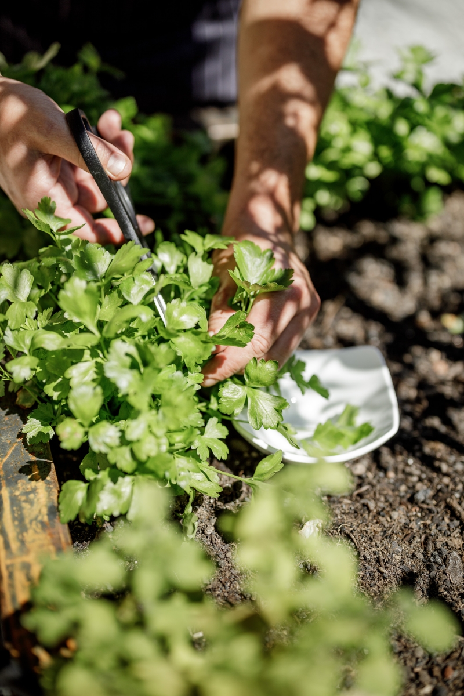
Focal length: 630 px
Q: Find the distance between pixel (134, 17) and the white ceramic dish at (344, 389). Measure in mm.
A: 475 mm
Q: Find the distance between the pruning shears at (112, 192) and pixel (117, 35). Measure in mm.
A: 423 mm
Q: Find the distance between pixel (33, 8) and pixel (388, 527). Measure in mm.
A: 611 mm
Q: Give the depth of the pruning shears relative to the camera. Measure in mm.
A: 365 mm
